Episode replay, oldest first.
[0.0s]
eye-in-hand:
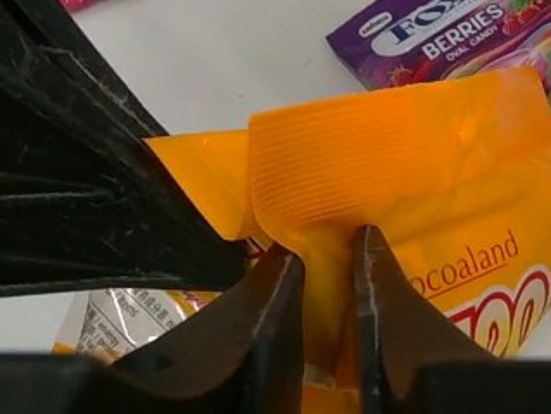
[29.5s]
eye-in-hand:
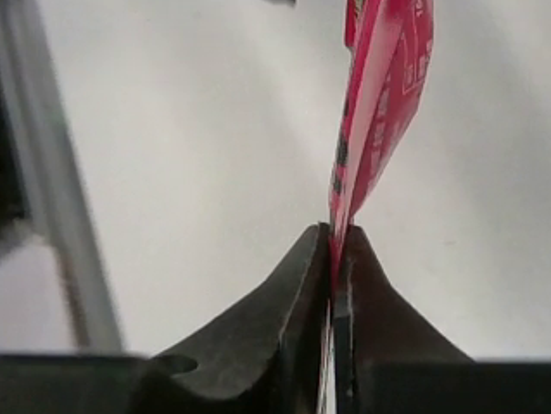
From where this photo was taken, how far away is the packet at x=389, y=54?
approx. 132 mm
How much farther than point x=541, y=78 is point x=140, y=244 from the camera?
approx. 138 mm
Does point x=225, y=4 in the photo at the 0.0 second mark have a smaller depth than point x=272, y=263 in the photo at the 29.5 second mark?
no
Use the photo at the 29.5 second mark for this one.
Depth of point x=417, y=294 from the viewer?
approx. 347 mm
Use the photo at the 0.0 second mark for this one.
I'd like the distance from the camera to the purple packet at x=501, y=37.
approx. 378 mm
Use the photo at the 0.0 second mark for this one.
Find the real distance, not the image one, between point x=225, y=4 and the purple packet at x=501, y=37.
approx. 208 mm
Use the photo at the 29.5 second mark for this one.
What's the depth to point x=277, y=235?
approx. 401 mm
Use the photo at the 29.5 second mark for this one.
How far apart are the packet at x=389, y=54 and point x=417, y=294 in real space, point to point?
approx. 233 mm
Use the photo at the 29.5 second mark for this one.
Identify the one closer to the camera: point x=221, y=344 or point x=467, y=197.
point x=221, y=344
